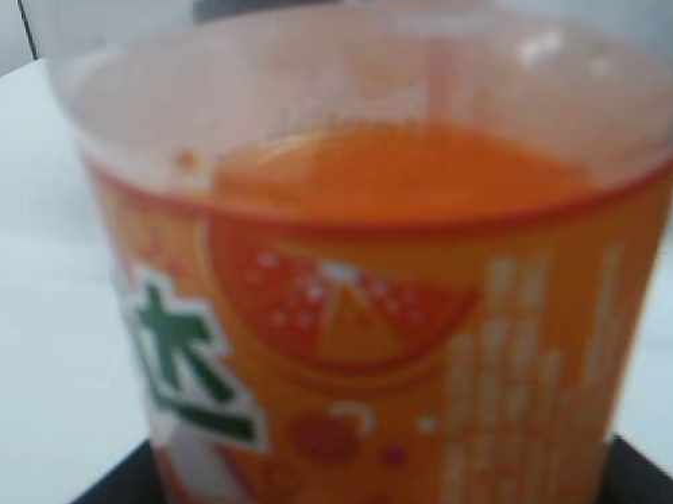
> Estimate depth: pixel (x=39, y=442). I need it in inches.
Depth: 9.7 in.
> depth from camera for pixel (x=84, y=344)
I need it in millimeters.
Depth: 290 mm.
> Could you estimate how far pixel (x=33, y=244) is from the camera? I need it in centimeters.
The depth is 36.0 cm.
